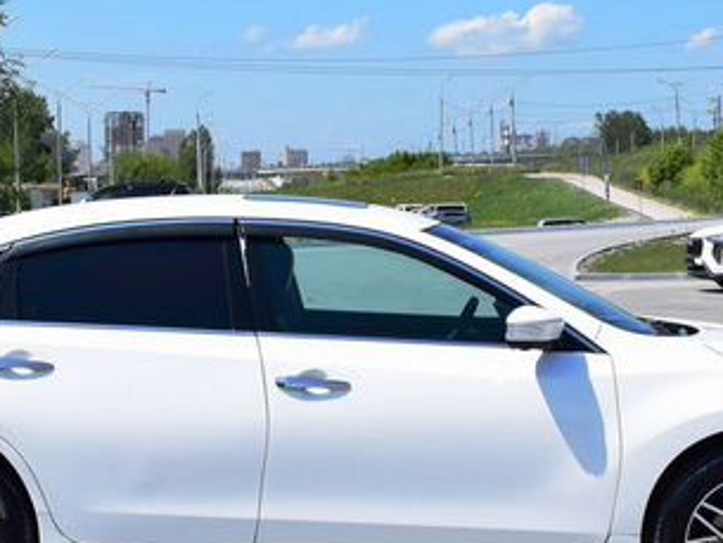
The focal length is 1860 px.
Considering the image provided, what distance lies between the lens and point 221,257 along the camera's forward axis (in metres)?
7.07

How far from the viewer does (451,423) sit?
22.2ft

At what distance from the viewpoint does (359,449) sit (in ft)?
22.2

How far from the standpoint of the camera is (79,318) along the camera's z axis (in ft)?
23.1

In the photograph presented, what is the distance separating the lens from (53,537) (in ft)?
22.6

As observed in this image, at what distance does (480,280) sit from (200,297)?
1.06 metres

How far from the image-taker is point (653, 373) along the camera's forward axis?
6.84m

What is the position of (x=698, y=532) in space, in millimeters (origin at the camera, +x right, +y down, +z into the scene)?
(1229, 951, 6768)

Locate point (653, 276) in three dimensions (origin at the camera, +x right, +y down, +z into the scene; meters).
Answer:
(6.02, 0.11, 38.61)

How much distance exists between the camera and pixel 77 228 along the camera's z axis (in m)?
7.16

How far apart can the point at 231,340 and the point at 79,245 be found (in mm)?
725

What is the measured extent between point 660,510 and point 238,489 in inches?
61.1

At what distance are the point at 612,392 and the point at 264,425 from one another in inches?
50.5

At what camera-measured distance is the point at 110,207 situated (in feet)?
23.8

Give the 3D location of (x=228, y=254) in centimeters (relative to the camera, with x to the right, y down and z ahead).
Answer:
(-50, -6, 707)

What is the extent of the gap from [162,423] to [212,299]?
521 millimetres

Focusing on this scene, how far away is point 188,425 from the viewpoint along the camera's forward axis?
6.83 m

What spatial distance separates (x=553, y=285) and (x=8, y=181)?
149 ft
